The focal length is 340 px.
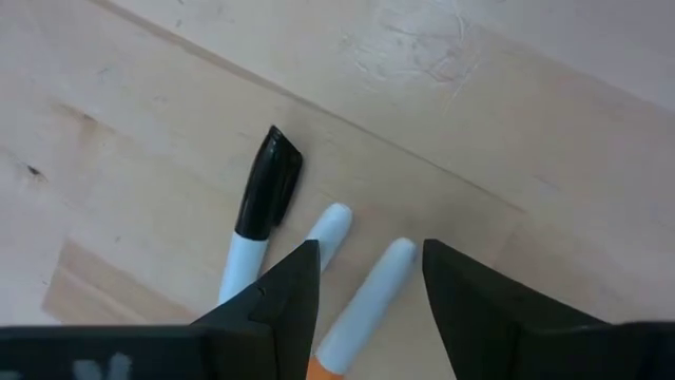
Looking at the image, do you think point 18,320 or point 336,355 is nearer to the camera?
point 336,355

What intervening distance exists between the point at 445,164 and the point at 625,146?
2.05 inches

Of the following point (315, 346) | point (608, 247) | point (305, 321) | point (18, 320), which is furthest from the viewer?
point (18, 320)

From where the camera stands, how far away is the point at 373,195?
11.8 centimetres

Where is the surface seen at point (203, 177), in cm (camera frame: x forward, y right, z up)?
(12.9, -5.1, 0.5)

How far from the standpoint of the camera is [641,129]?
10.0 cm

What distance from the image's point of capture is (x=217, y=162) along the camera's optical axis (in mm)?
127

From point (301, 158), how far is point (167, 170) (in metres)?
0.06

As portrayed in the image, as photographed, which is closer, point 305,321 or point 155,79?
point 305,321

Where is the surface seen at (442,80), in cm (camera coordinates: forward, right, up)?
(10.9, 3.3, 3.5)

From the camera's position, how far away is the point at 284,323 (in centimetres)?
6.4

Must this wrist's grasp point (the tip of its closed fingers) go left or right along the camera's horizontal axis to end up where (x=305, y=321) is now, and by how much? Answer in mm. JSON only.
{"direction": "left", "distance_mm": 18}

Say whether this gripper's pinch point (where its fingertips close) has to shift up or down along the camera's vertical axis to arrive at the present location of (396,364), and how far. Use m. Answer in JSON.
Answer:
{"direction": "down", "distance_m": 0.044}

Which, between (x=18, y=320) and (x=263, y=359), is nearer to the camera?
(x=263, y=359)

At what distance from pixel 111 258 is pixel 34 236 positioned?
0.130ft

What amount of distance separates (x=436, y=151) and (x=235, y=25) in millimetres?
82

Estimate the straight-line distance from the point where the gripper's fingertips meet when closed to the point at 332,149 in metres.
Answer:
0.04

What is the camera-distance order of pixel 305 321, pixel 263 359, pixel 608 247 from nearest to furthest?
1. pixel 263 359
2. pixel 305 321
3. pixel 608 247

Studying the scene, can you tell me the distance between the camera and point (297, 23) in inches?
4.57

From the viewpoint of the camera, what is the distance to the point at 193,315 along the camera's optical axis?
0.448 ft

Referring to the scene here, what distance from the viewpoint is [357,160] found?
0.385 feet

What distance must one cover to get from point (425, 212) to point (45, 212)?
0.517ft

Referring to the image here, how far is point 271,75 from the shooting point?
12.0 cm

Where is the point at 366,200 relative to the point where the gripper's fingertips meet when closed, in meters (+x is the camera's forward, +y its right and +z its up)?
(0.009, -0.001, 0.016)

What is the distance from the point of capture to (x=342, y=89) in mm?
116

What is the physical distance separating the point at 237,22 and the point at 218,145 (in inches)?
1.72

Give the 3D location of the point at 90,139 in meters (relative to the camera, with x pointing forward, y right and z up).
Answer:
(0.137, -0.100, 0.021)
